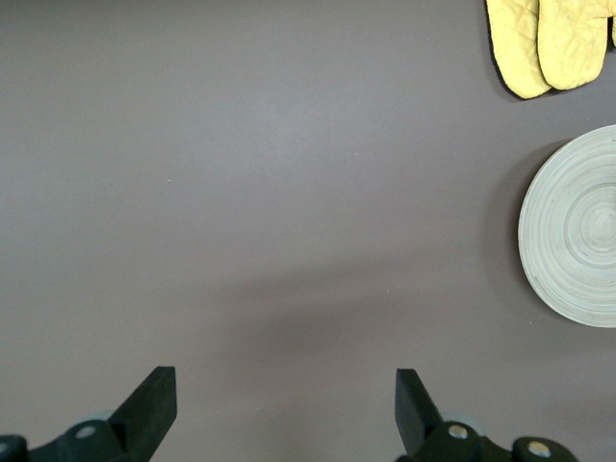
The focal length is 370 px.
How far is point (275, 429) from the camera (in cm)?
60.2
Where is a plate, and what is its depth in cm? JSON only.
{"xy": [568, 217], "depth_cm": 55.2}
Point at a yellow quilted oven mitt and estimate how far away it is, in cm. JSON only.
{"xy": [512, 16], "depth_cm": 52.2}
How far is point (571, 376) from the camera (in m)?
0.599
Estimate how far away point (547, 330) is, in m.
0.589
